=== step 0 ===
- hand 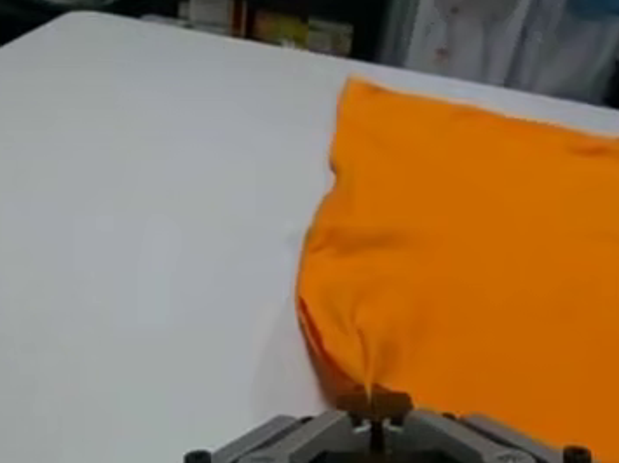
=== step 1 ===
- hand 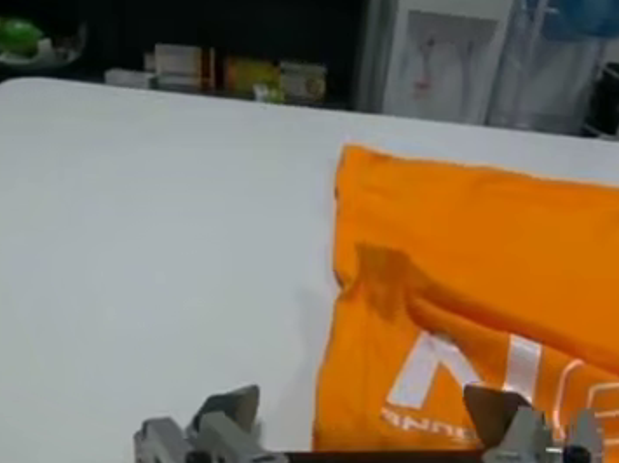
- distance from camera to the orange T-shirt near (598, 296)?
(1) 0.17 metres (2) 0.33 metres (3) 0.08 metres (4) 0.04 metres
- 2
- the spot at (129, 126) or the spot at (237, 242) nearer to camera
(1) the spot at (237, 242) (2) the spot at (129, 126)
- 1
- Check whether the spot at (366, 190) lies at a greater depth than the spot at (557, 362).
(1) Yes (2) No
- 1
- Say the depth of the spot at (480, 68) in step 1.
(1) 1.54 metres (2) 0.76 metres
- 1
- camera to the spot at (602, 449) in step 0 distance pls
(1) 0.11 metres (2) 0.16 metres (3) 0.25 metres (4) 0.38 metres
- 3
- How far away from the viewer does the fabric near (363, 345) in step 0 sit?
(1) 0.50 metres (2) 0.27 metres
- 2
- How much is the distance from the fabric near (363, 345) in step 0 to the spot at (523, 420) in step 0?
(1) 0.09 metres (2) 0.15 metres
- 1
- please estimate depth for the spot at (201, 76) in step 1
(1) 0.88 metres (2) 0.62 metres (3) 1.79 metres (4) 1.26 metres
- 3
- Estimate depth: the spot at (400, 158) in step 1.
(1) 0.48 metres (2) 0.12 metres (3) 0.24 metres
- 1
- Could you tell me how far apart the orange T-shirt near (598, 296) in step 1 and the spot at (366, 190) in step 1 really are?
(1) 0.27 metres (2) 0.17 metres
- 2
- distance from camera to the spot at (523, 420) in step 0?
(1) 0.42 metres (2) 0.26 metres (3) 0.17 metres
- 2
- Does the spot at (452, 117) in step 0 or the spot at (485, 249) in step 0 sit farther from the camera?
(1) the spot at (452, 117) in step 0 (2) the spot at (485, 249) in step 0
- 1
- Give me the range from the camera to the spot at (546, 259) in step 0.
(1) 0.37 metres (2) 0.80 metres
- 1
